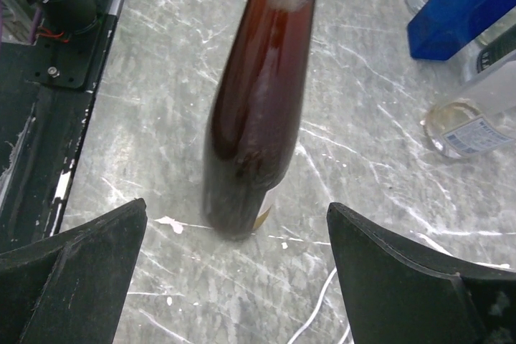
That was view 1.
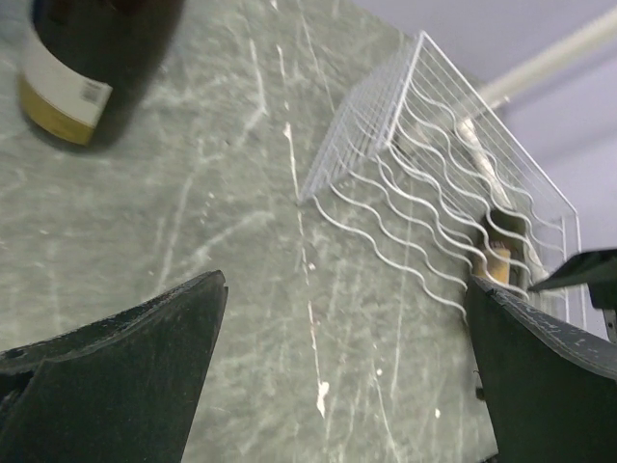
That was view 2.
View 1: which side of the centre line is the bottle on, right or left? right
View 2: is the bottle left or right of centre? left
